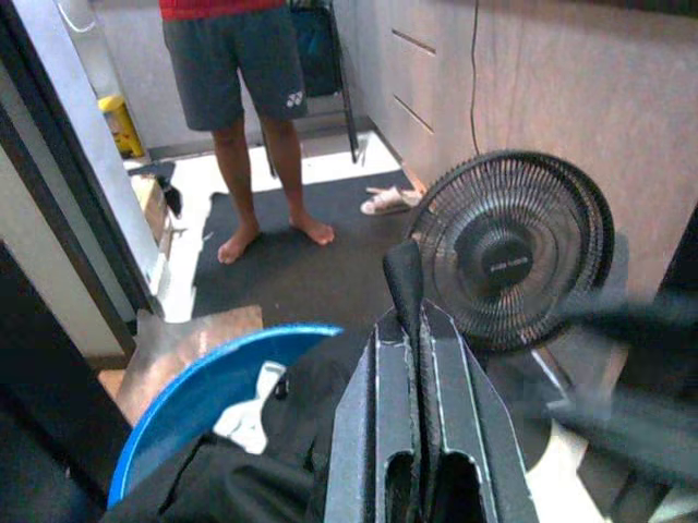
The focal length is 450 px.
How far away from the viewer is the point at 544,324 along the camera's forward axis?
73.8 cm

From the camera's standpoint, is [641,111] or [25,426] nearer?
[25,426]

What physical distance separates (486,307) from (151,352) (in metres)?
0.861

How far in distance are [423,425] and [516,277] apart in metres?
0.657

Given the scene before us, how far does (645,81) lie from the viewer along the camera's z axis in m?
0.638

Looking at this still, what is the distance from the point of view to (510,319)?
0.726m

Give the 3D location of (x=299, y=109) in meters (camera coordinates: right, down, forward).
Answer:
(-0.151, -0.449, 1.295)

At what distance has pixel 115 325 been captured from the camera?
1046 millimetres

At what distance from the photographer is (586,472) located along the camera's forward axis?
2.779 feet

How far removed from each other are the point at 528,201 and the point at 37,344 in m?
0.629

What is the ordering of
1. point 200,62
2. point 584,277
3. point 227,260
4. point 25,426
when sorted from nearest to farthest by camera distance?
point 25,426
point 584,277
point 200,62
point 227,260

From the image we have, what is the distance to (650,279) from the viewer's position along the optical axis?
0.703m

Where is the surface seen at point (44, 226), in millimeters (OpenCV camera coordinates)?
(-615, -74, 887)

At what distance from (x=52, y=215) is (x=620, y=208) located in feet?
3.453

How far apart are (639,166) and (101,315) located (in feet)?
3.633

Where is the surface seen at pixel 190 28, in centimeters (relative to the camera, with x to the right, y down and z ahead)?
(-40.6, -59.2, 111.3)

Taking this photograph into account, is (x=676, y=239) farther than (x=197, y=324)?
No

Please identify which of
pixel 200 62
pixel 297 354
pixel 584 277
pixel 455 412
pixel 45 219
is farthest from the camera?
pixel 200 62

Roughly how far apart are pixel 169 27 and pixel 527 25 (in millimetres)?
865

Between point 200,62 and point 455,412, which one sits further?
point 200,62

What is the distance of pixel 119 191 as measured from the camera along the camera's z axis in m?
1.133

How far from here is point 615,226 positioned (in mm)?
752

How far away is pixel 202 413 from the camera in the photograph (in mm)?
515
